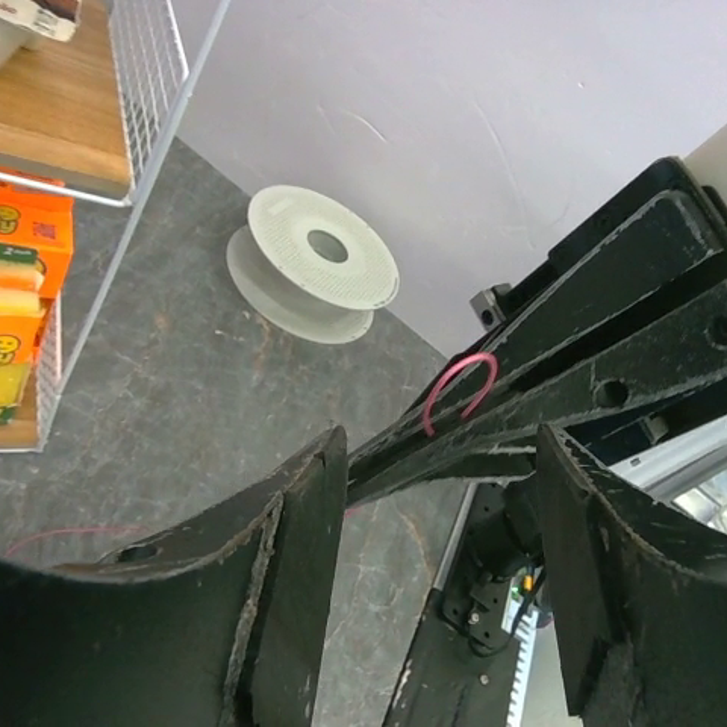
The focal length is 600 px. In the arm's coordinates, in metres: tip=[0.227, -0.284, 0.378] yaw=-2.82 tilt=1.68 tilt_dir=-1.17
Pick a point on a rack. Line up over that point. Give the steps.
Rack: pixel (84, 112)
Where the gripper would land: (397, 485)
Error right in the image: about -0.163 m
Error up in the image: about 0.227 m
Image right, in the arm's axes = (cos(yaw), sin(yaw)) = (cos(-2.82), sin(-2.82)) = (-0.949, -0.316)
Image up, in the arm's axes = (-sin(yaw), cos(yaw)) = (0.316, -0.949)
Move = error right * image right + error up * image up = -0.163 * (-0.949, -0.316) + 0.227 * (0.316, -0.949) = (0.226, -0.164) m
Target = tip + move = (0.227, -0.284) + (0.226, -0.164) = (0.453, -0.448) m
Length of the move = sqrt(0.226^2 + (-0.164)^2) = 0.279 m
Lined up before the move (within 0.02 m)? 0.279 >= 0.02, so no
